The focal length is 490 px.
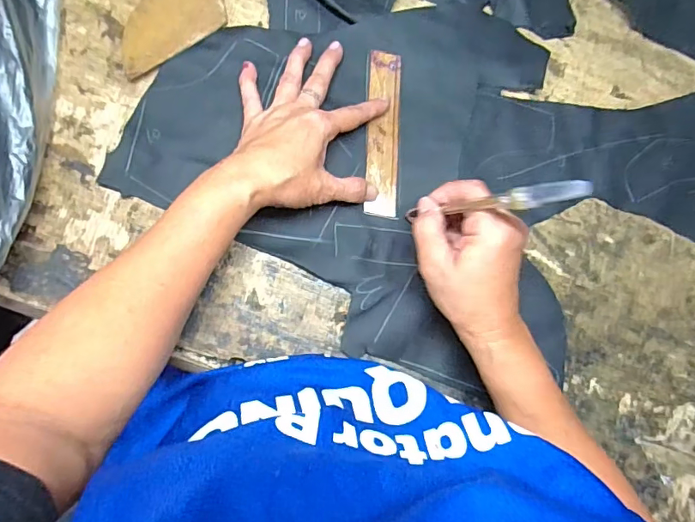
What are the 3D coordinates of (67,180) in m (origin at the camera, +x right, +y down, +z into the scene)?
(-0.212, -0.061, 0.366)

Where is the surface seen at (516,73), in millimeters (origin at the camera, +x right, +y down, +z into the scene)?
(143, -159, 411)

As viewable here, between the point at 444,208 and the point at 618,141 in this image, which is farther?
the point at 618,141

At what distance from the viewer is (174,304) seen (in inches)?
11.81

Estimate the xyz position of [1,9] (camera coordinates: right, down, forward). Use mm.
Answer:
(-233, -169, 326)

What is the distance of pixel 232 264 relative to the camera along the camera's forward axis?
37.5 cm

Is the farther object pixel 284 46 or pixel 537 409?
pixel 284 46

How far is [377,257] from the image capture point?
1.257ft

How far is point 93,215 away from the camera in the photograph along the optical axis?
14.42 inches

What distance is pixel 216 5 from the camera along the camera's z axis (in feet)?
1.293

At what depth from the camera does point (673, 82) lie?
17.02 inches

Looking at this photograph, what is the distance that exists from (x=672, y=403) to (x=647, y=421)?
2.7cm

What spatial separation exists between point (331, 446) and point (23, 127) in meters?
0.298

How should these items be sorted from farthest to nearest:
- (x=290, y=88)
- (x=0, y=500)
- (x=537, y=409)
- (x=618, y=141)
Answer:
1. (x=618, y=141)
2. (x=290, y=88)
3. (x=537, y=409)
4. (x=0, y=500)

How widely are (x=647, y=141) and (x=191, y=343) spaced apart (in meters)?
0.416

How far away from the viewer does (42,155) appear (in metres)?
0.361

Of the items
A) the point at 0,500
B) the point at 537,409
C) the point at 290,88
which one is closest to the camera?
the point at 0,500

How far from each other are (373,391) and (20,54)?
13.10 inches

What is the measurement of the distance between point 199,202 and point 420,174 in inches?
7.02

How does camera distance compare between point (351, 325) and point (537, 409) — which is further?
point (351, 325)

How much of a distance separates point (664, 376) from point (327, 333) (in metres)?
0.282

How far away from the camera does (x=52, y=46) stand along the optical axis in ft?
1.207

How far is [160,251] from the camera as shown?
297 mm
